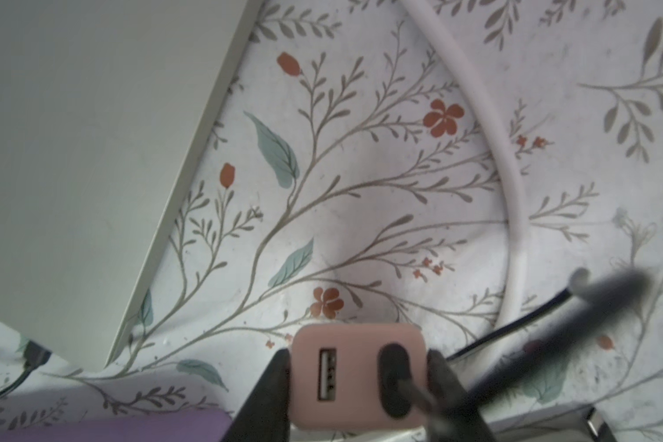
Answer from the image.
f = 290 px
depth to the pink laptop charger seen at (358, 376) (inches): 3
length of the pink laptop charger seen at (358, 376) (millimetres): 38
